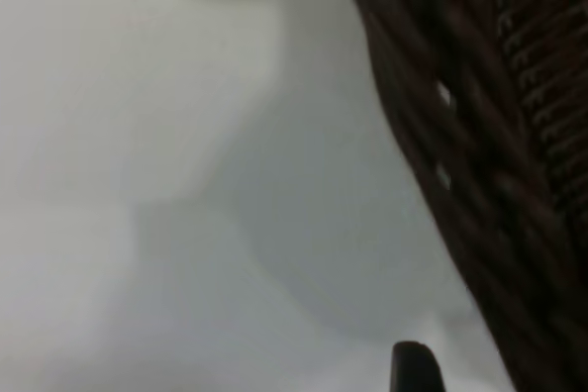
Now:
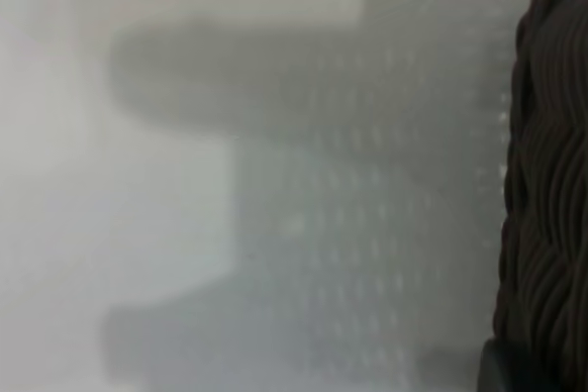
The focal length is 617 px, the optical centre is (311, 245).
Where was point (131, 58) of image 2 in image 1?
out of view
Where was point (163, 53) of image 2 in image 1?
out of view
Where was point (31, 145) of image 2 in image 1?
out of view
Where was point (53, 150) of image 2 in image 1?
out of view
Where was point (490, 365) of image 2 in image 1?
on the gripper
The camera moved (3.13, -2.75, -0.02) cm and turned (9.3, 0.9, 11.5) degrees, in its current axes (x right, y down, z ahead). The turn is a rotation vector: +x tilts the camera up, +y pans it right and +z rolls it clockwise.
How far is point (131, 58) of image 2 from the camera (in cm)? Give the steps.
In image 1: out of view, so can't triangulate
Depth by eye: about 17.6 cm
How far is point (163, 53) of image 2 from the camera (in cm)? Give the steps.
In image 1: out of view, so can't triangulate
Depth by eye: about 17.7 cm
